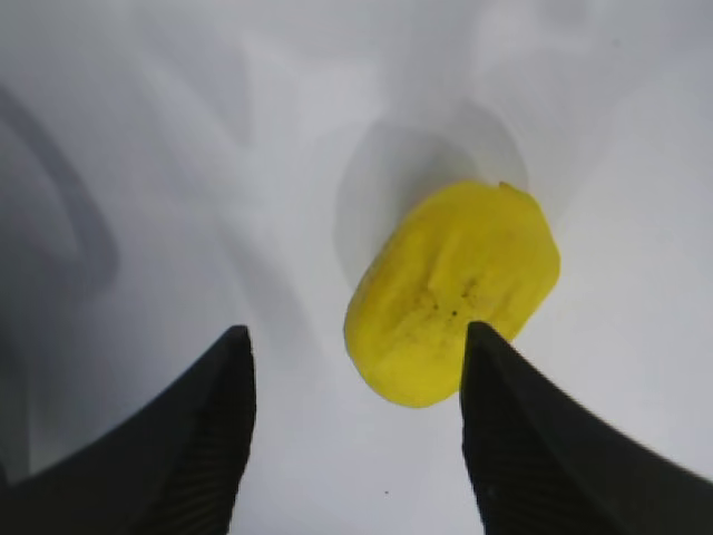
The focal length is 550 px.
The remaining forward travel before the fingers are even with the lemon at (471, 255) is 0.026 m.
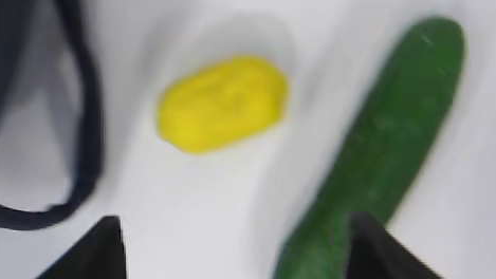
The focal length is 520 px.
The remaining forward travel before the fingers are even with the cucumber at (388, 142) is 0.119 m.
